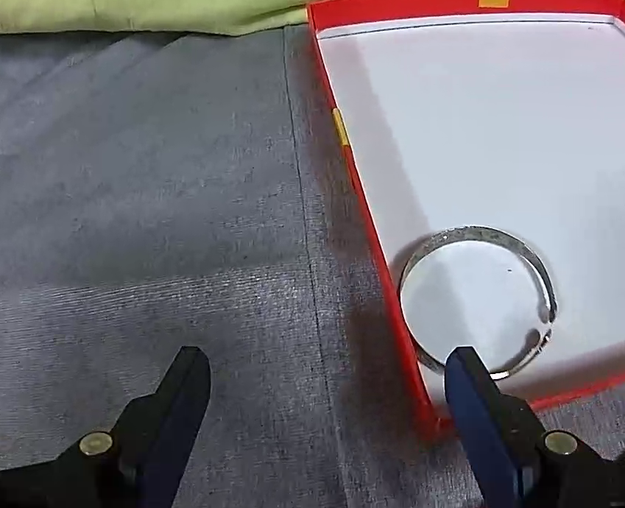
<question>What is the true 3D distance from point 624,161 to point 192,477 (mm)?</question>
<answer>~248 mm</answer>
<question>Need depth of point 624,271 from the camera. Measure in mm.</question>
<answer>~160 mm</answer>
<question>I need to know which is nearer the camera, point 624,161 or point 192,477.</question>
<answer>Point 192,477</answer>
